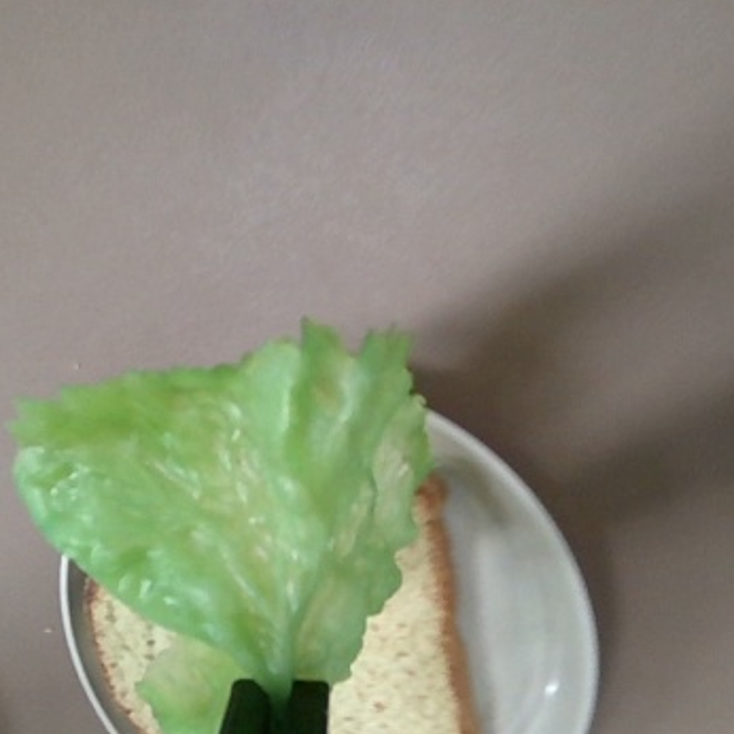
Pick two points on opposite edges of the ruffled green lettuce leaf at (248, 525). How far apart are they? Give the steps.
Real size ~ 6.4 cm
Endpoints: (85, 570), (425, 478)
Size in pixels = sqrt((425 - 85)**2 + (570 - 478)**2) = 352 px
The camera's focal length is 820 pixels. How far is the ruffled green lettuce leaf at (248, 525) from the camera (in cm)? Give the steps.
Depth = focal length * real size / size in pixels = 820 * 6.4 / 352 = 14.9 cm
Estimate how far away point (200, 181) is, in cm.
28.3
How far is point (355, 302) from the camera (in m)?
0.280
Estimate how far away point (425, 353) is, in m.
0.279
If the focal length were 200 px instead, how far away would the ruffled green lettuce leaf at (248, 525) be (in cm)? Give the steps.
Depth = focal length * real size / size in pixels = 200 * 6.4 / 352 = 3.6 cm
